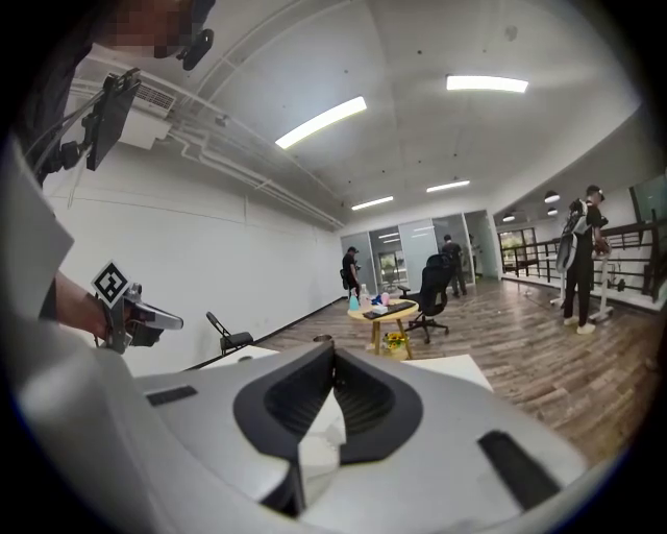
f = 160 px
What's the z-distance of the spot at pixel (x=218, y=277) from the camera in meters? 2.08 m.
Please determine how far apart the spot at pixel (x=462, y=340) and the spot at pixel (x=452, y=152) are. Measure in meters. 4.69 m.
If I'm looking through this camera, how far away is the spot at pixel (x=462, y=340) in meters? 1.51 m.
